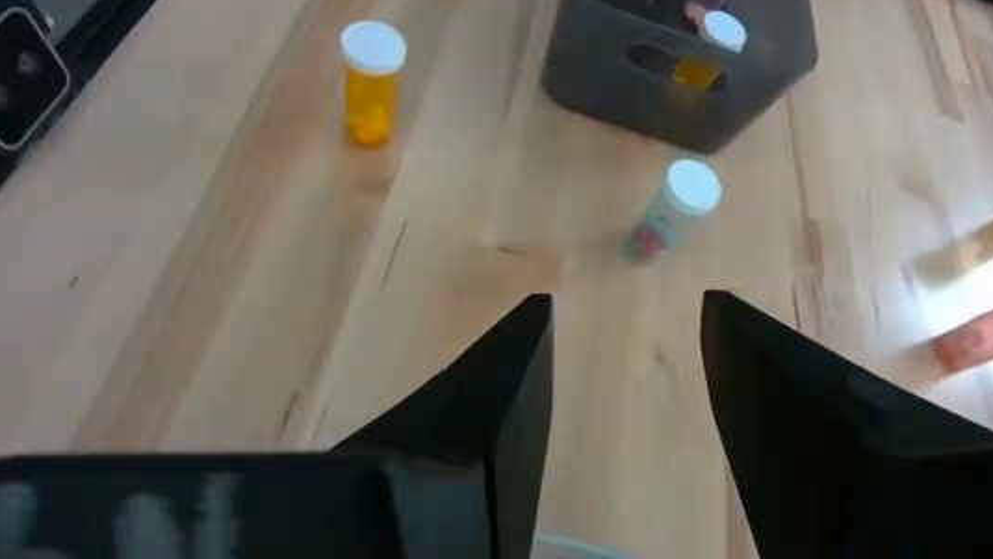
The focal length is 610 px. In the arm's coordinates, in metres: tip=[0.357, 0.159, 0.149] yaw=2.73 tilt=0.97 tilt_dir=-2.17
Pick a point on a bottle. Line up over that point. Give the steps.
Bottle: pixel (370, 39)
Going straight down, the gripper lands at: (507, 483)
Gap right in the image ≈ -0.080 m
Gap up in the image ≈ 0.158 m
Image right, in the arm's axes = (cos(yaw), sin(yaw)) = (cos(2.73), sin(2.73)) = (-0.916, 0.400)
Image up, in the arm's axes = (-sin(yaw), cos(yaw)) = (-0.400, -0.916)
Move = gap right × image right + gap up × image up = -0.080 × (-0.916, 0.400) + 0.158 × (-0.400, -0.916) = (0.010, -0.177) m
New position = tip + move = (0.357, 0.159) + (0.010, -0.177) = (0.367, -0.018) m
Distance to move = √(0.010² + (-0.177)²) = 0.177 m
Already lined up (within 0.02 m)? 0.177 ≥ 0.02, so no
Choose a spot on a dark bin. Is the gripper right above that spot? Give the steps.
Dark bin: pixel (620, 38)
Going straight down, the gripper lands at: (507, 483)
Gap right in the image ≈ 0.033 m
Gap up in the image ≈ 0.198 m
Image right, in the arm's axes = (cos(yaw), sin(yaw)) = (cos(2.73), sin(2.73)) = (-0.916, 0.400)
Image up, in the arm's axes = (-sin(yaw), cos(yaw)) = (-0.400, -0.916)
Move = gap right × image right + gap up × image up = 0.033 × (-0.916, 0.400) + 0.198 × (-0.400, -0.916) = (-0.109, -0.168) m
New position = tip + move = (0.357, 0.159) + (-0.109, -0.168) = (0.248, -0.009) m
Distance to move = √((-0.109)² + (-0.168)²) = 0.200 m
Lined up (within 0.02 m)? 0.200 ≥ 0.02, so no
